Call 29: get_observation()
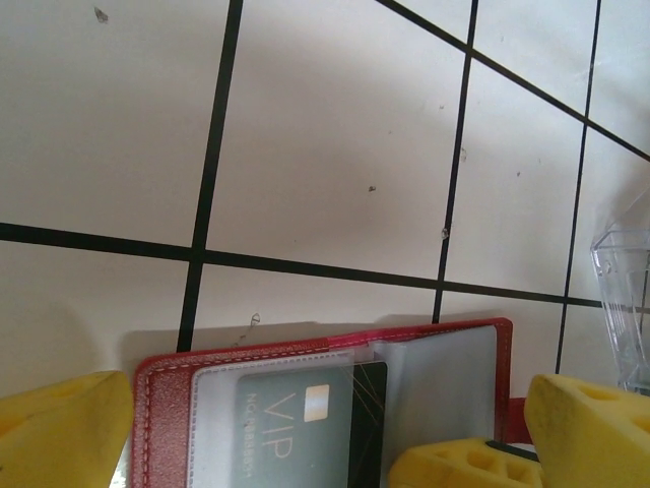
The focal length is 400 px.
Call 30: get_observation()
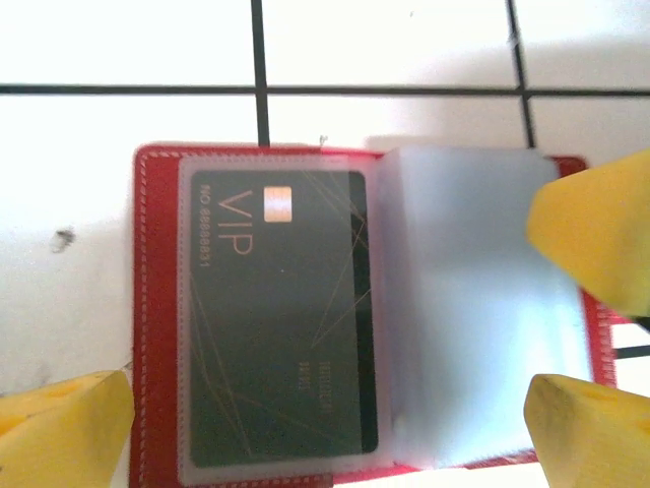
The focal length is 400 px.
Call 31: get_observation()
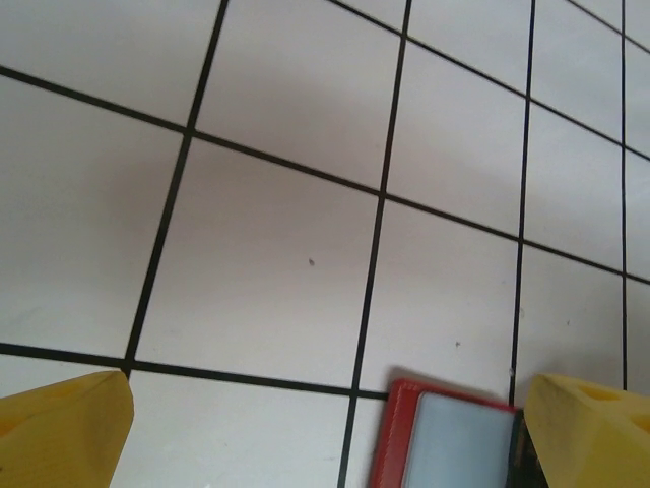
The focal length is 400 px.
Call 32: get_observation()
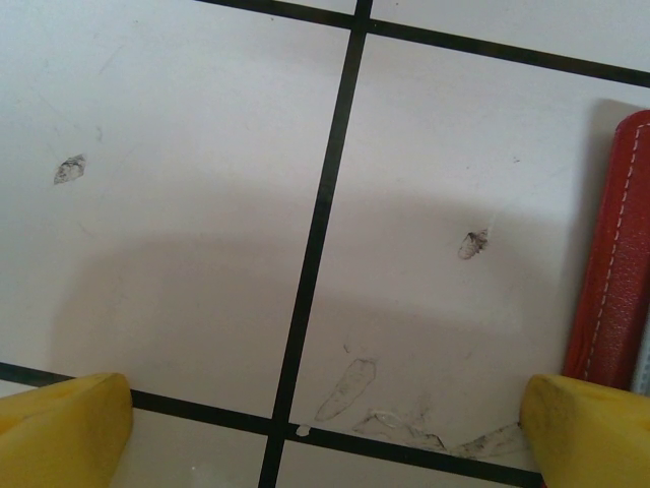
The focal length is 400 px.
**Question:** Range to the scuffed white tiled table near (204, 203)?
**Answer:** 9.7 cm

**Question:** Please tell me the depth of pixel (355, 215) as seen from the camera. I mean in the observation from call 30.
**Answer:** 12.9 cm

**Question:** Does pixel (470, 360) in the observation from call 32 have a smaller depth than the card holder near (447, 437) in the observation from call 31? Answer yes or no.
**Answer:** yes

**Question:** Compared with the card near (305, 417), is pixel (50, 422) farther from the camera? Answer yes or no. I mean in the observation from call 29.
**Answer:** no

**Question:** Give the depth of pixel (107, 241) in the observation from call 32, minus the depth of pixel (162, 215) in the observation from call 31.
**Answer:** -7.1 cm

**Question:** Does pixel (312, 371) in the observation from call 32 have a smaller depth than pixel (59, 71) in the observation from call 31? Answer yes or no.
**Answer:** yes

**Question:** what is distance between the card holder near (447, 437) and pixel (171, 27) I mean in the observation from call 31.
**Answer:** 23.9 cm

